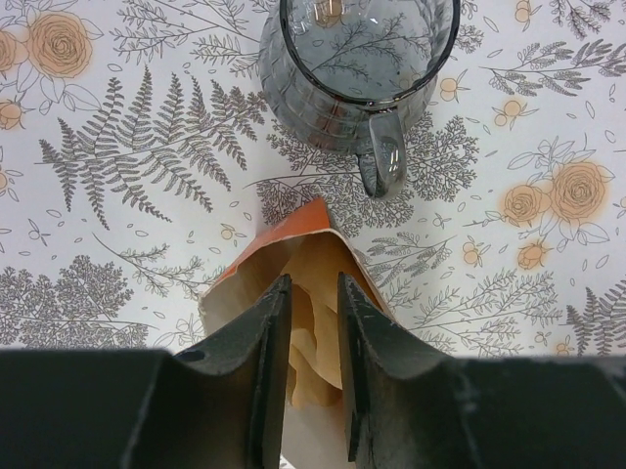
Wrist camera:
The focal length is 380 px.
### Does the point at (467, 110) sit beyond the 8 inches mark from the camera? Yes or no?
yes

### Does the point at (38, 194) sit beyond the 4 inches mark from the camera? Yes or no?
yes

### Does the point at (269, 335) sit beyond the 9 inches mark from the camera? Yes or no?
no

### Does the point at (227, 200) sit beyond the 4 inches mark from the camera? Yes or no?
yes

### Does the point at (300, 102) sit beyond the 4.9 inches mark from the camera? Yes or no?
yes

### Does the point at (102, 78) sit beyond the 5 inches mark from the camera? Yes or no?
yes

